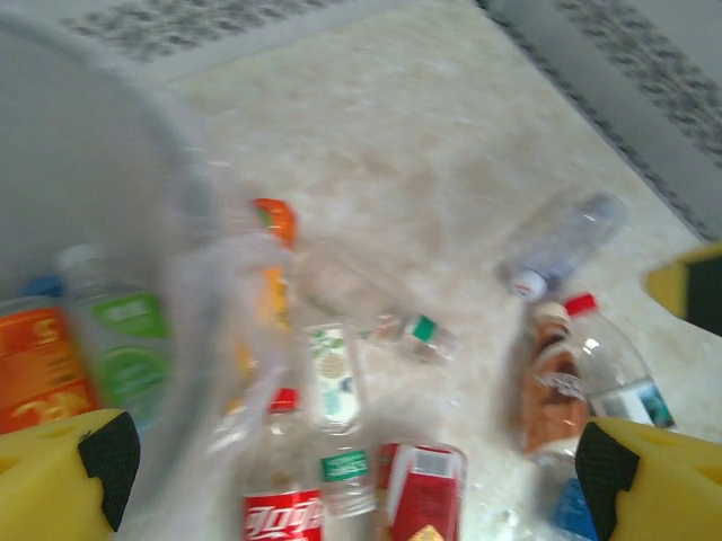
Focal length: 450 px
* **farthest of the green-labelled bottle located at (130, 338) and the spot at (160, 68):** the spot at (160, 68)
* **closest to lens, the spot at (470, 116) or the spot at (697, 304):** the spot at (697, 304)
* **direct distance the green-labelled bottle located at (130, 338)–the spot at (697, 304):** 35.7 centimeters
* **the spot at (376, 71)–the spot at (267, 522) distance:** 54.3 centimeters
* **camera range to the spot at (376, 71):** 60.0 centimeters
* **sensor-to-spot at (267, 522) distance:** 32.1 centimeters
